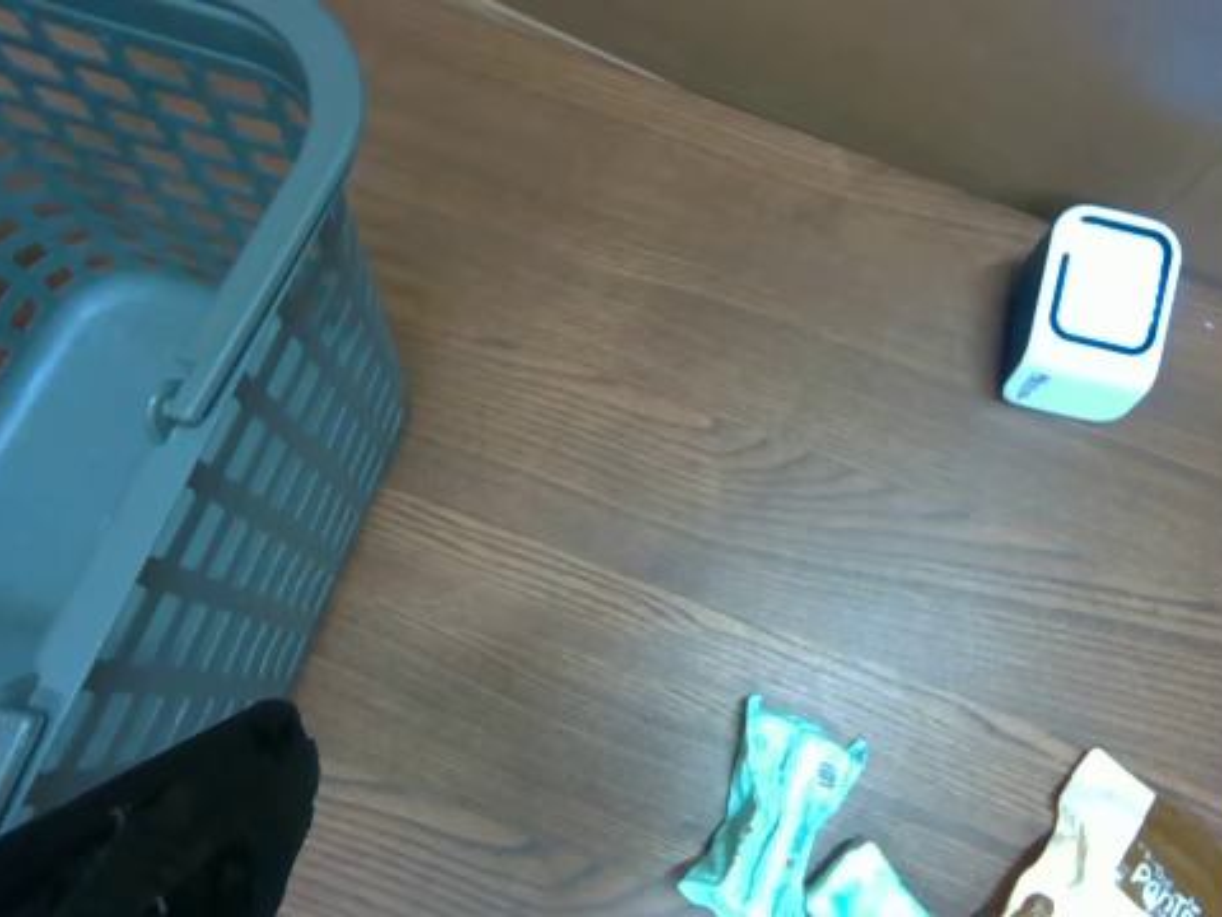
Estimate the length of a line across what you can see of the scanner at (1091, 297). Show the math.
True span ≈ 13.9 cm
Endpoints: (1068, 416), (1109, 211)
Apparent span = √((1109 - 1068)² + (416 - 211)²) = 209 px
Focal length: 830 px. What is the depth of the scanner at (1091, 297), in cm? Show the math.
Depth = focal length × true span / apparent span = 830 × 13.9 / 209 = 55.2 cm
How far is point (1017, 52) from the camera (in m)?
0.537
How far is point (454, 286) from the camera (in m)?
0.582
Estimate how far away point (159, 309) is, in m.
0.548
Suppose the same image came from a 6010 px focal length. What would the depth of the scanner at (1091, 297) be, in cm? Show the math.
Depth = focal length × true span / apparent span = 6010 × 13.9 / 209 = 399.7 cm
